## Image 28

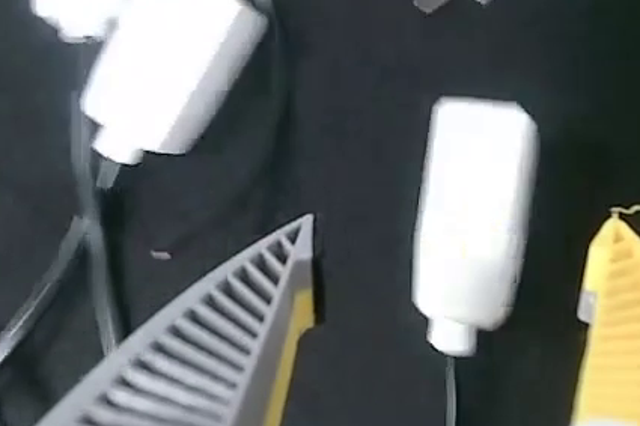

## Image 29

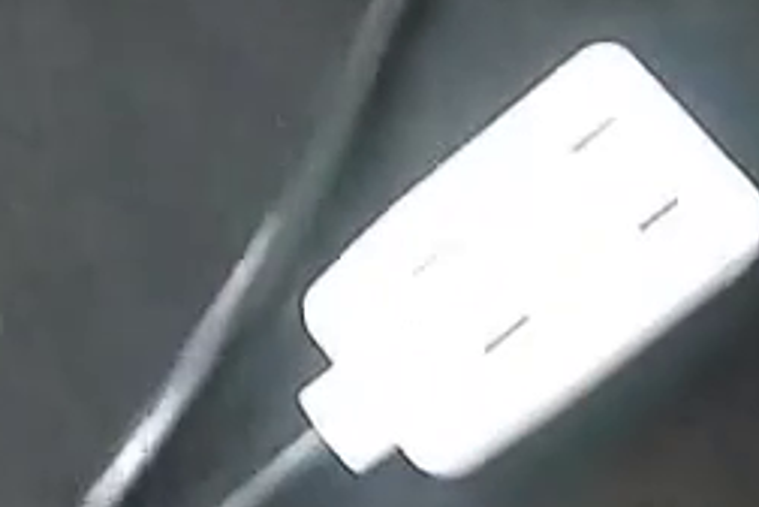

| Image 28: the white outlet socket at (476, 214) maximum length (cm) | 6 |
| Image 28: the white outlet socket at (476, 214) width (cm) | 3 |
